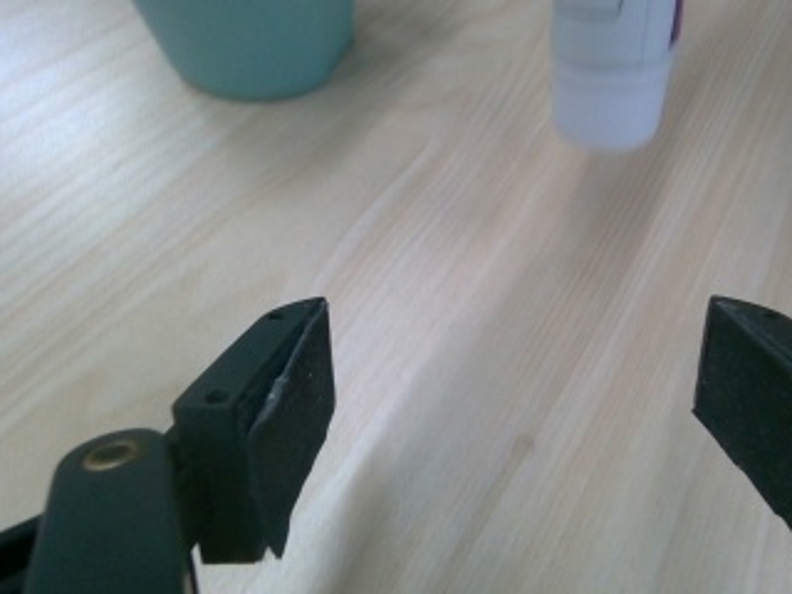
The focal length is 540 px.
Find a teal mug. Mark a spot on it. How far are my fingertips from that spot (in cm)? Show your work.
Where the fingertips would meet: at (511, 328), depth ≈ 11.2 cm
Teal mug: at (256, 50), depth ≈ 17.9 cm
Forward = object depth − fingertip depth = 17.9 − 11.2 = 6.7 cm
Right of the fingertips ≈ -7.9 cm
Down from the fingertips ≈ -8.9 cm
Distance = √(forward² + right² + down²) = √(6.7² + (-7.9)² + (-8.9)²) = 13.7 cm
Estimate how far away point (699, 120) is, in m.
0.21
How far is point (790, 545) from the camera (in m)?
0.14
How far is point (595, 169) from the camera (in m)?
0.20
